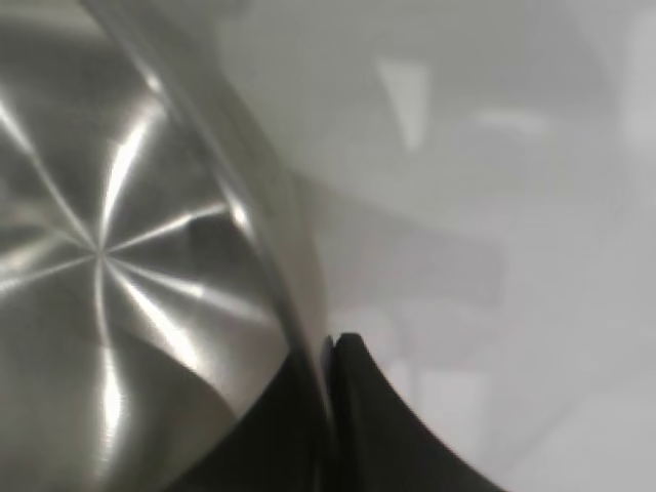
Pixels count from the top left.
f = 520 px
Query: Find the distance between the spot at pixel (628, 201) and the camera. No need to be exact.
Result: Roughly 18 cm from the viewpoint.
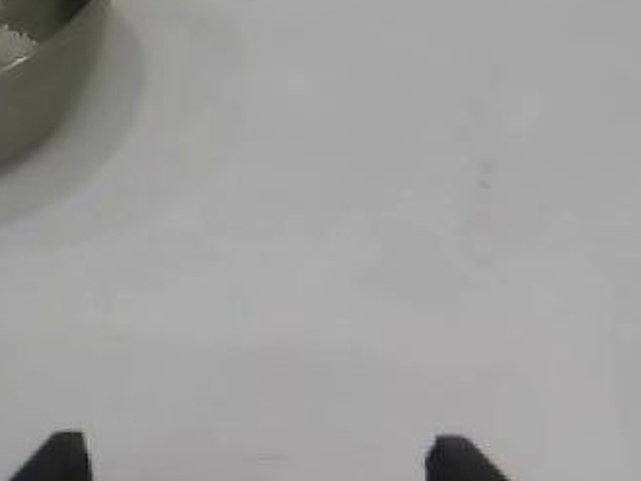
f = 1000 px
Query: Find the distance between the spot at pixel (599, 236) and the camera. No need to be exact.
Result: Roughly 45 cm from the viewpoint.
